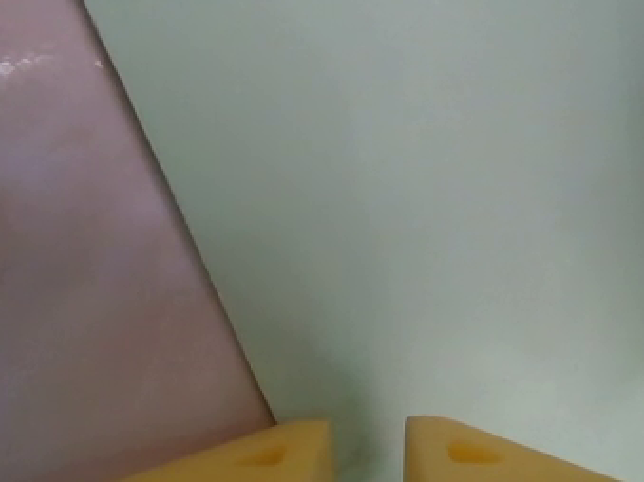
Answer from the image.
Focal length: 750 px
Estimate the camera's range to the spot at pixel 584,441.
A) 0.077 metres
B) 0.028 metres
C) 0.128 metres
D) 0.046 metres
C
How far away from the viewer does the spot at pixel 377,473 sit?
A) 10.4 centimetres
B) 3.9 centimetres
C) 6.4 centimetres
A
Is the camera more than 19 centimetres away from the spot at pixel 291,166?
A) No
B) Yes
A
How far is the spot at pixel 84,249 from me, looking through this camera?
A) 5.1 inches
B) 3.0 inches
B
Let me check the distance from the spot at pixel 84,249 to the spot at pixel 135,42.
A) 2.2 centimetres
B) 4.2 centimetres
A
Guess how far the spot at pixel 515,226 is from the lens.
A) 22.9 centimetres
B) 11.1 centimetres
B
